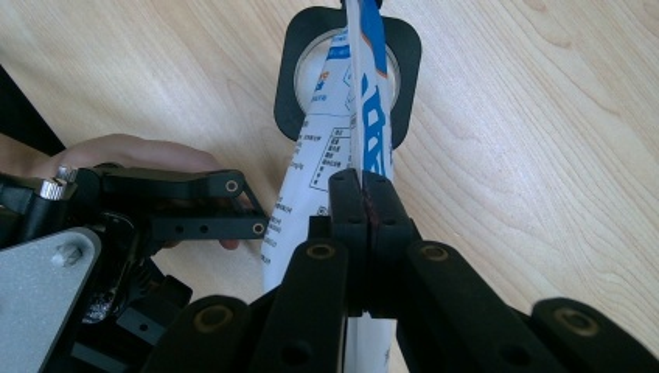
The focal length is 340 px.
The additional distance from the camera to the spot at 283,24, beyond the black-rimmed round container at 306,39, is 8.0 centimeters.
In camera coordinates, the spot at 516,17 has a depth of 25.3 centimeters.
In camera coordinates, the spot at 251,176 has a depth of 26.8 centimeters.
